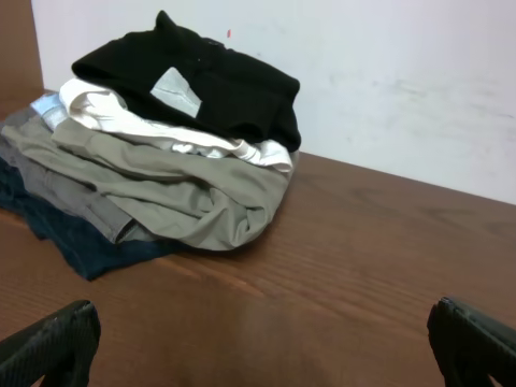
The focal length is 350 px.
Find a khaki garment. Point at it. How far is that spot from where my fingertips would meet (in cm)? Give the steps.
Where the fingertips would meet: pixel (262, 317), depth: about 9.5 cm
Khaki garment: pixel (202, 200), depth: about 30.9 cm
Forward = object depth - fingertip depth = 30.9 - 9.5 = 21.4 cm
Right of the fingertips: about -5.5 cm
Down from the fingertips: about -2.8 cm
Straight-line distance = sqrt(forward^2 + right^2 + down^2) = sqrt(21.4^2 + (-5.5)^2 + (-2.8)^2) = 22.3 cm
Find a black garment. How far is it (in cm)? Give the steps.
Pixel: (245, 90)
Edges: (109, 42), (300, 138)
Size in the image = sqrt((300 - 109)^2 + (138 - 42)^2) = 214 px
Actual size: about 23.3 cm
Distance = focal length * actual size / size in the image = 350 * 23.3 / 214 = 38.1 cm
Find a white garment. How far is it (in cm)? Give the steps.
Pixel: (95, 106)
Edges: (59, 96), (292, 169)
Size in the image = sqrt((292 - 59)^2 + (169 - 96)^2) = 244 px
Actual size: about 24.6 cm
Distance = focal length * actual size / size in the image = 350 * 24.6 / 244 = 35.3 cm
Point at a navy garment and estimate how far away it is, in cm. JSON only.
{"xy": [92, 254], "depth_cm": 30.6}
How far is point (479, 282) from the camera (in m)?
0.398
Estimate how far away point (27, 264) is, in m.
0.303
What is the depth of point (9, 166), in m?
0.376
